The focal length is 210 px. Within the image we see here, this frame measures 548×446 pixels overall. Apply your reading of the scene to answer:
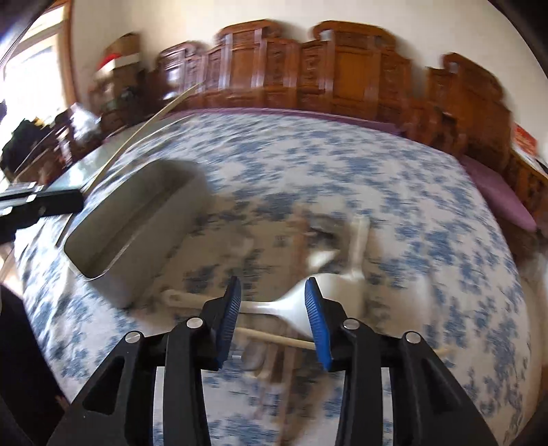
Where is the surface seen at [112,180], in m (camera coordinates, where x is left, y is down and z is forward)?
(0.365, -0.117, 0.371)

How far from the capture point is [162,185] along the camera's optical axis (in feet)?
1.011

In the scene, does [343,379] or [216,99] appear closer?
[343,379]

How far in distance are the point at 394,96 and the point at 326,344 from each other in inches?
51.74

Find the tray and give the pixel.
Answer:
[113,254]

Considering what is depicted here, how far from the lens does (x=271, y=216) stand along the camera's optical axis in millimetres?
260

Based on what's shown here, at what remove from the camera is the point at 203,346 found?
0.067m

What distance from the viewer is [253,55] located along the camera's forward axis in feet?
3.364

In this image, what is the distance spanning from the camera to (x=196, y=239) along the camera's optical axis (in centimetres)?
23.7

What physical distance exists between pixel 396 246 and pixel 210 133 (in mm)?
520

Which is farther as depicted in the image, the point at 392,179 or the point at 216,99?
the point at 216,99

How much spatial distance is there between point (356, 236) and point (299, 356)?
14.2 centimetres

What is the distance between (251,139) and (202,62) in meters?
1.361

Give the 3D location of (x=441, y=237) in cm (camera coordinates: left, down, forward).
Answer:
(-23.3, 0.8, 22.3)

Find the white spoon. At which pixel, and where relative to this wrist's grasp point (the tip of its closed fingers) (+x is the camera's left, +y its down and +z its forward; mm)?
[270,307], offset (3, 26, 39)

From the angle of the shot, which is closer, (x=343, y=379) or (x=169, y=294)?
(x=343, y=379)

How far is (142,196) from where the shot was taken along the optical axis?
0.935ft

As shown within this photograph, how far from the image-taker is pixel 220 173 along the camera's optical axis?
0.344 metres

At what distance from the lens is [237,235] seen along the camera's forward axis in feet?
0.787
